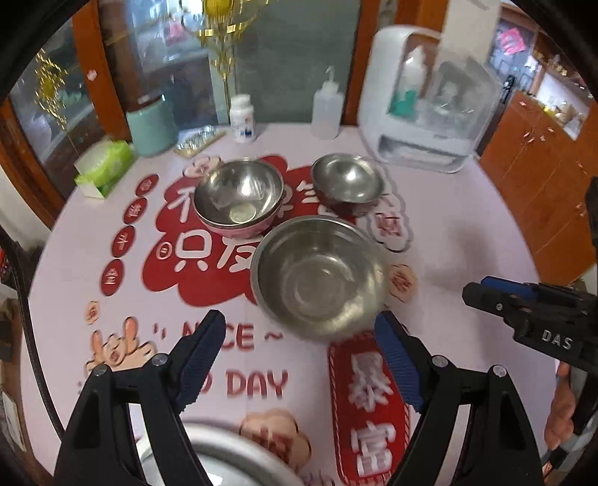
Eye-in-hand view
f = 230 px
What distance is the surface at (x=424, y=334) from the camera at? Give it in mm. Approx. 260 millimetres.
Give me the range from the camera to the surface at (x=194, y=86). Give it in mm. Approx. 414 millimetres.
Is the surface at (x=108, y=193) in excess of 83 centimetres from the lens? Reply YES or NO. NO.
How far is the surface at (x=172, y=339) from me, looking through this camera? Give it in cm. Approx. 24.3 centimetres.
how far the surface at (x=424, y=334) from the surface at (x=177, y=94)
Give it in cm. Approx. 71.4 centimetres.
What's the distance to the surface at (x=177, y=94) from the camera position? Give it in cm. Approx. 41.9 centimetres.
